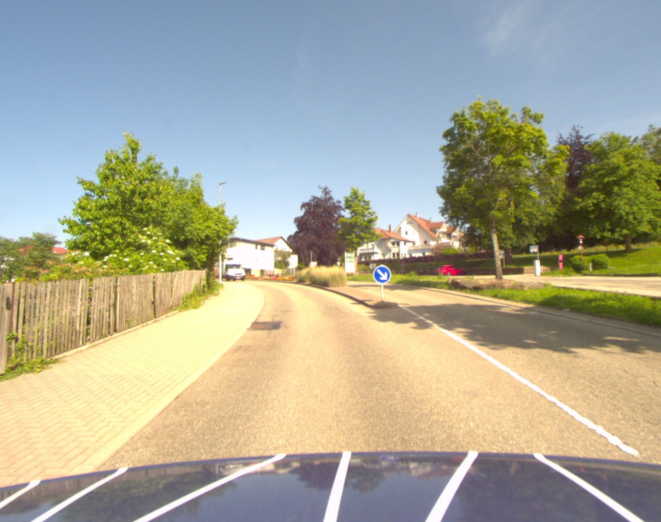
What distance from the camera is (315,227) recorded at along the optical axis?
246ft

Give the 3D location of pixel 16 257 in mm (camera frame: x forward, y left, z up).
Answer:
(55207, 44404, 374)

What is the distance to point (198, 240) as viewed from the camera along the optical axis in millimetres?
14866

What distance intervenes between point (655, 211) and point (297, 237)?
5764cm

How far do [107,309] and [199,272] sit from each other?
8.81m

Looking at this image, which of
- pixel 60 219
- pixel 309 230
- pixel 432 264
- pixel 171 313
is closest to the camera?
pixel 171 313

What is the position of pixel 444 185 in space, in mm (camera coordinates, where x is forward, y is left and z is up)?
(19300, -6017, 3921)

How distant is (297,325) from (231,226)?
9036 mm

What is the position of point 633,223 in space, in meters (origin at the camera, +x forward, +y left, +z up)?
(37.82, -31.97, 3.94)

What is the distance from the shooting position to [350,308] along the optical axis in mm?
13421

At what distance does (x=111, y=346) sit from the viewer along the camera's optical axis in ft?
25.1

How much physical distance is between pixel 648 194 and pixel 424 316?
43181 mm

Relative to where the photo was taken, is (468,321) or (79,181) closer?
(468,321)

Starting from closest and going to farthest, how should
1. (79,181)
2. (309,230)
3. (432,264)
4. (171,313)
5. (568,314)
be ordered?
(568,314) → (171,313) → (79,181) → (432,264) → (309,230)

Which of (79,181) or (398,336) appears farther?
(79,181)

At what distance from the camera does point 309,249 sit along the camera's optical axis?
74612 millimetres

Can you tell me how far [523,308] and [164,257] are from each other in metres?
12.5

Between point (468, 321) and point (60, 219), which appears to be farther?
point (60, 219)

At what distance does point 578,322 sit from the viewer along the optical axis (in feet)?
29.2

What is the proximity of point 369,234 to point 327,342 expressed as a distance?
119 feet

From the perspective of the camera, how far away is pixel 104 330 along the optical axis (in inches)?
300

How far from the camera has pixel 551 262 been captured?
1771 inches

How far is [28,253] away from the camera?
52.9 meters
